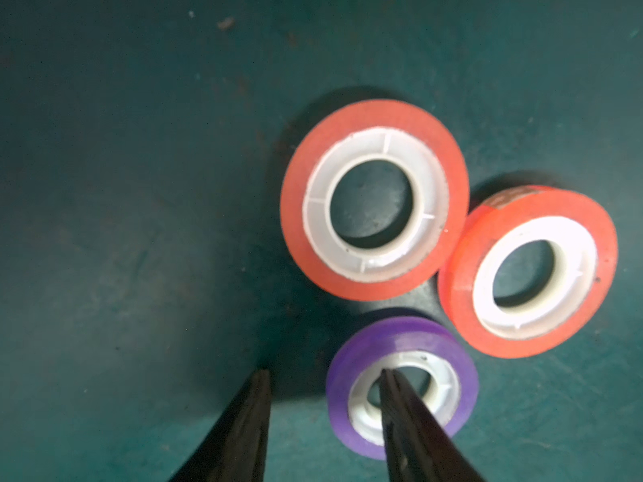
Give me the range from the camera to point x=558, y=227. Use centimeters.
Looks like 7.5 cm.
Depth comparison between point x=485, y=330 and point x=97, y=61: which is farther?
I'd go with point x=485, y=330.
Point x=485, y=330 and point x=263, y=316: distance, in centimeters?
~7.0 cm
